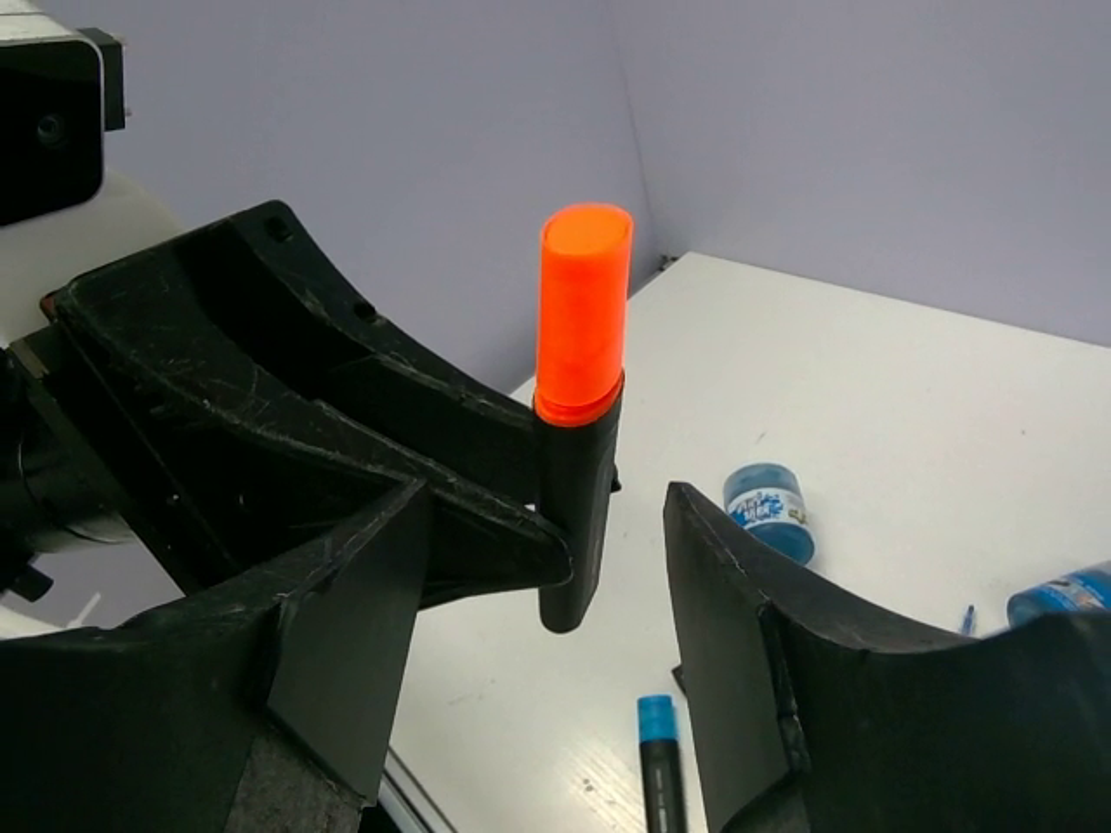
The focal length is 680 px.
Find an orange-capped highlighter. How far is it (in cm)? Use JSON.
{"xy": [587, 238], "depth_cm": 11.6}
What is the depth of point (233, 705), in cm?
6.6
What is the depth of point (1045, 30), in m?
0.538
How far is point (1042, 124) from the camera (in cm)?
57.8
